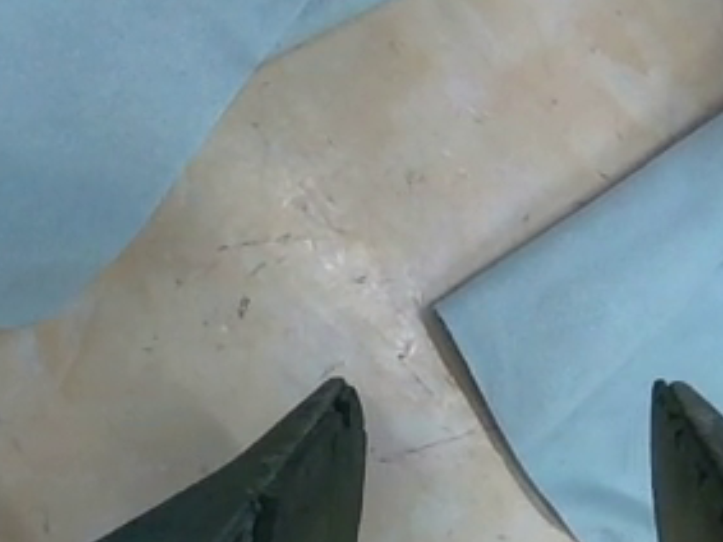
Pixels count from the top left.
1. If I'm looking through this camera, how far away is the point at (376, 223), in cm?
Approximately 19 cm
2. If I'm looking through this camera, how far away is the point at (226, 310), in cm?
Approximately 18 cm
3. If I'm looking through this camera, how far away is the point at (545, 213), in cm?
Approximately 20 cm
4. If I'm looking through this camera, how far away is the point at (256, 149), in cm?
Approximately 19 cm
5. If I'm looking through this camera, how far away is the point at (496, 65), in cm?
Approximately 20 cm
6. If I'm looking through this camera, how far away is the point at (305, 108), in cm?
Approximately 19 cm
